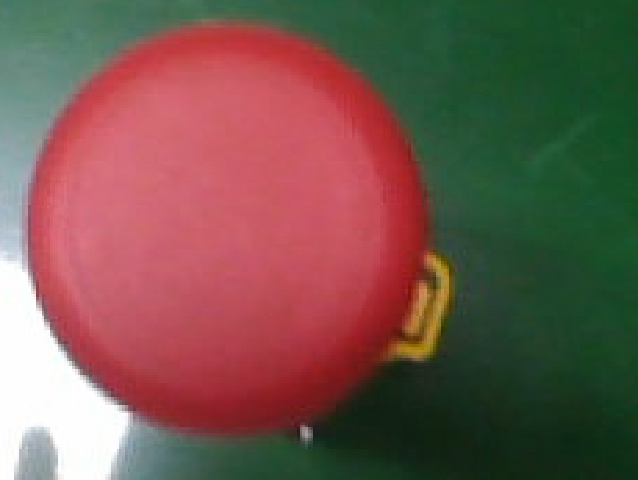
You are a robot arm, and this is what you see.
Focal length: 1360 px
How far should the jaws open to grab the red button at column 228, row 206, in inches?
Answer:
1.2
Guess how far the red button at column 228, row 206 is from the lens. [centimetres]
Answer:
10.6
